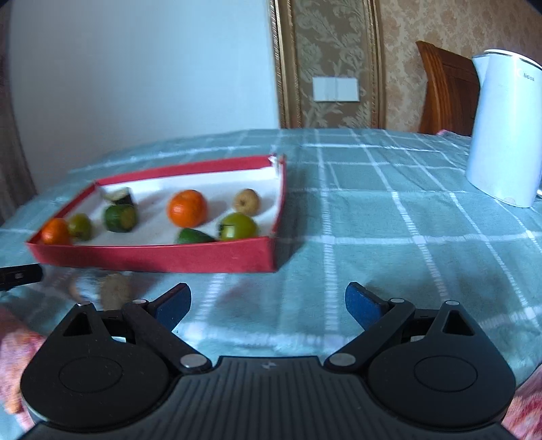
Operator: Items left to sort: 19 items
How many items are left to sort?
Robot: There are 19 items left to sort.
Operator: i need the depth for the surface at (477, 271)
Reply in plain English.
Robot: From where the picture was taken, the surface at (477, 271) is about 6.5 inches away.
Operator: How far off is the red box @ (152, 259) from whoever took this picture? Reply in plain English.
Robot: The red box @ (152, 259) lies at roughly 7.5 inches from the camera.
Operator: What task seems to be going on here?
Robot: The robot seems to be sorting or moving fruit-like items into or out of a red tray.
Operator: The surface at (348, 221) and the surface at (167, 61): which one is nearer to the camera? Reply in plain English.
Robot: Weighing the surface at (348, 221) against the surface at (167, 61) for camera distance, the nearer is the surface at (348, 221).
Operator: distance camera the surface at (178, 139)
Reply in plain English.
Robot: From the lens, the surface at (178, 139) is about 26.6 inches away.
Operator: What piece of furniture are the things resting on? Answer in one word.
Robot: Table
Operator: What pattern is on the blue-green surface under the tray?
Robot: It has a checked pattern of pale crossing lines.
